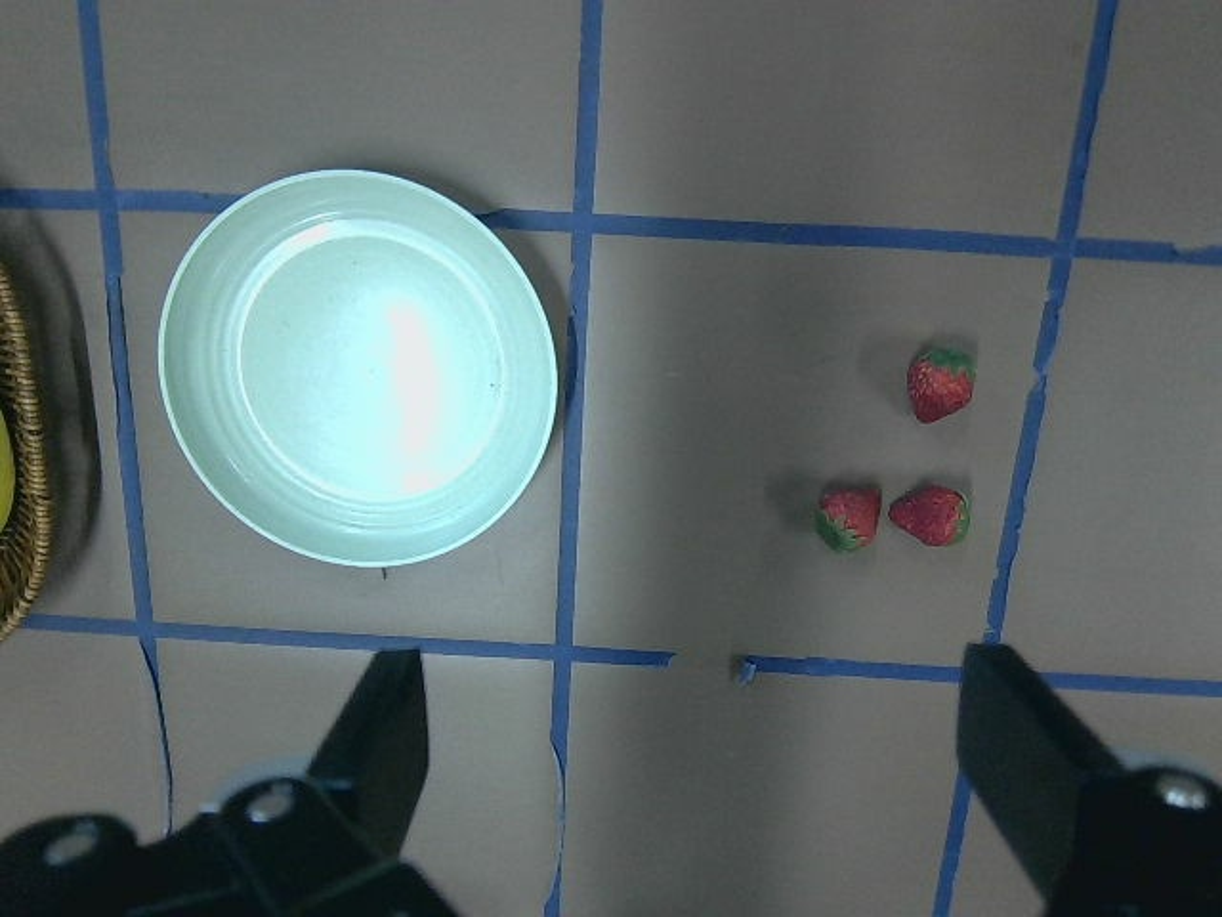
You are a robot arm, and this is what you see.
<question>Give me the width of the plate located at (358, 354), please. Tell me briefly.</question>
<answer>Around 19.4 cm across.</answer>
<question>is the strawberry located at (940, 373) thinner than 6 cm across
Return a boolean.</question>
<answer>true</answer>
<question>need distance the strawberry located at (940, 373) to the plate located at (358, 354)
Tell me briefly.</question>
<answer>About 28.8 cm, straight-line.</answer>
